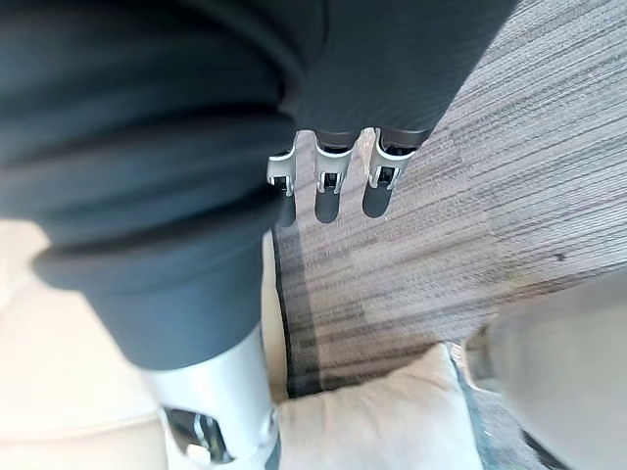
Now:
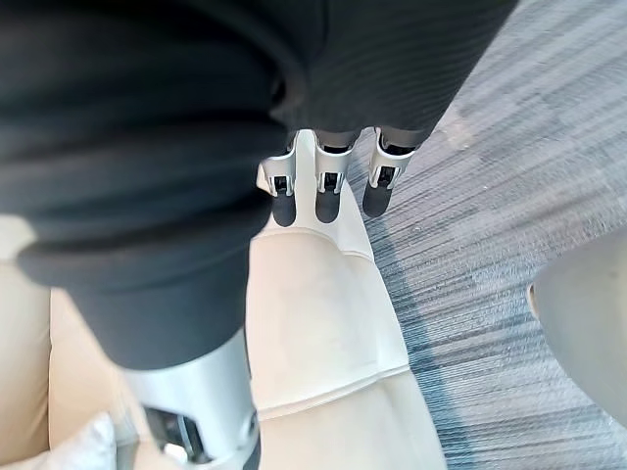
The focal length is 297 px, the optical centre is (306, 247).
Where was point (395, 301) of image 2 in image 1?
[297, 321]
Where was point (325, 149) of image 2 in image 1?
on the gripper
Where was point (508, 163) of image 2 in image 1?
[409, 196]
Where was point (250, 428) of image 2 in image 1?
on the gripper
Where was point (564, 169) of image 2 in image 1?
[455, 209]
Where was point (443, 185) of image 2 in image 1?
[352, 211]
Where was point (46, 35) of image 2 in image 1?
on the gripper
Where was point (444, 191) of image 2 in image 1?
[352, 217]
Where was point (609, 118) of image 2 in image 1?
[506, 161]
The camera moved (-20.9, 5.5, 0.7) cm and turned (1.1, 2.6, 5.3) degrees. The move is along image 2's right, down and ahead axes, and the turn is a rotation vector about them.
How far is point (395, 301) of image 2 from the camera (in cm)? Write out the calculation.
In image 1: (297, 321)
Lens distortion: small
Without the rotation = (297, 321) rotated by (-1.1, -2.6, -5.3) degrees = (291, 328)
Shift in x = 291 − 395 = -104 px
Pixels from centre = 291 − 306 = -15 px
Depth = (focal length × move right − pixels from centre × move ahead) ÷ shift = (297 × (-20.9) − (-15) × 0.7) ÷ (-104) = (-6207.3 − (-10.5)) ÷ (-104) = -6196.8 ÷ (-104) = 59.6 cm
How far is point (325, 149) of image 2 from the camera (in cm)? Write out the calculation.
In image 1: it moves with the camera, so can't triangulate
Depth ≈ 14.1 cm
